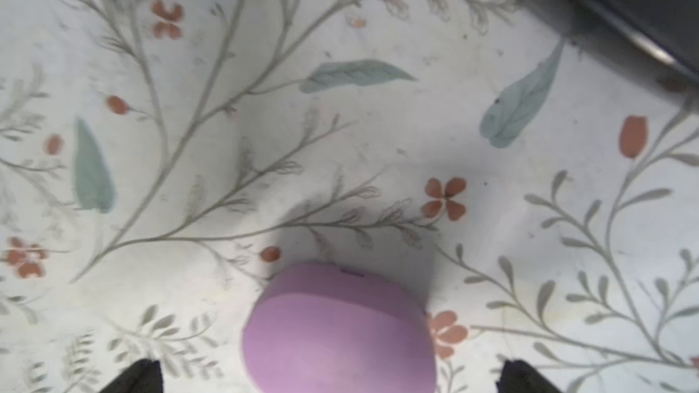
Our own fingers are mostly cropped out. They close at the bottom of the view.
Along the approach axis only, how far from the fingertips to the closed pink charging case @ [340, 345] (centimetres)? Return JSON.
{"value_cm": 1}

